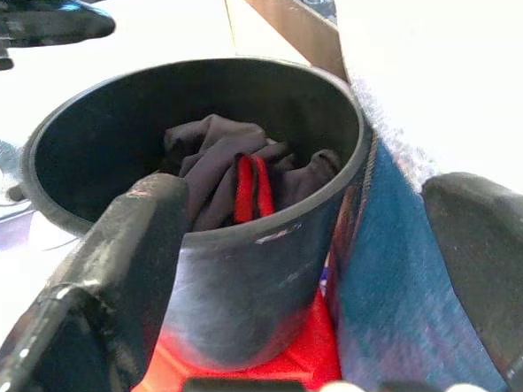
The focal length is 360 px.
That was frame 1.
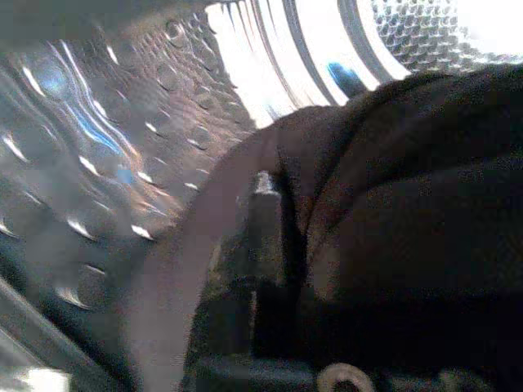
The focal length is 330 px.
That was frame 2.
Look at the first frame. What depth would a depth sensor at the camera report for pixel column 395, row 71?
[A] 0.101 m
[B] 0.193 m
[B]
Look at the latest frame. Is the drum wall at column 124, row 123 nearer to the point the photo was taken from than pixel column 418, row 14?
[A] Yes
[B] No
[A]
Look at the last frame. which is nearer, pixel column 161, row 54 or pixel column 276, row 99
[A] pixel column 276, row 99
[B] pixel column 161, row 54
[B]
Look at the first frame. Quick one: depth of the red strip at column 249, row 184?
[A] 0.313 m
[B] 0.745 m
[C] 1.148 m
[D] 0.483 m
[A]
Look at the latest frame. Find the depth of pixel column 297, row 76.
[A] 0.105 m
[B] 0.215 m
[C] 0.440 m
[C]
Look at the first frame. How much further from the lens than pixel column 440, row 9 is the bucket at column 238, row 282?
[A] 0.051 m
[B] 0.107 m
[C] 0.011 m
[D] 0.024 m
[B]
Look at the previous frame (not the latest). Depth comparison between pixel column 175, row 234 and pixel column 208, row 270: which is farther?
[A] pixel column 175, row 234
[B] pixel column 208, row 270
[B]
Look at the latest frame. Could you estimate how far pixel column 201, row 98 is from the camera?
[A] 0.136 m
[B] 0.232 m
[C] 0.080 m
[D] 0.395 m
[D]
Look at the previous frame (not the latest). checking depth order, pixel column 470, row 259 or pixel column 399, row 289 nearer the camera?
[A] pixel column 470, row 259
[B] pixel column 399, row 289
[A]
